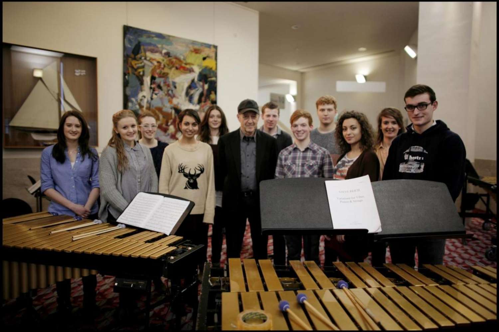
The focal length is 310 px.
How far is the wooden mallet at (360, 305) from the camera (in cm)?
137.0
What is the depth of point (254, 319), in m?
1.212
